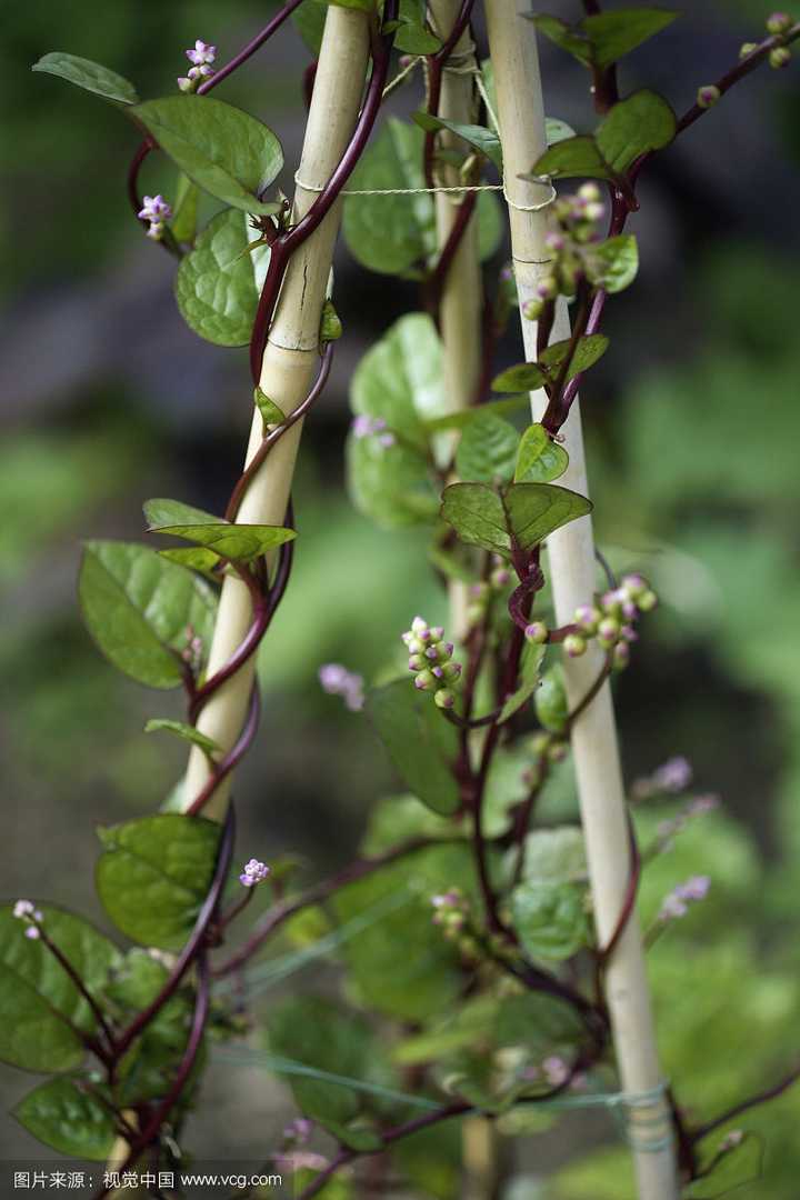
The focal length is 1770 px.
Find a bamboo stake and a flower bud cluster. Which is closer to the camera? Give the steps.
Bamboo stake: at (288, 371), depth ≈ 75.5 cm
Flower bud cluster: at (569, 246), depth ≈ 64.7 cm
Depths: 64.7 < 75.5
Answer: flower bud cluster
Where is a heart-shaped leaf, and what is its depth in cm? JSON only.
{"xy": [213, 530], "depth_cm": 73.7}
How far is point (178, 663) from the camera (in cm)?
85.3
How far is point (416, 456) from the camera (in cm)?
97.1
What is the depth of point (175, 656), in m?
0.85
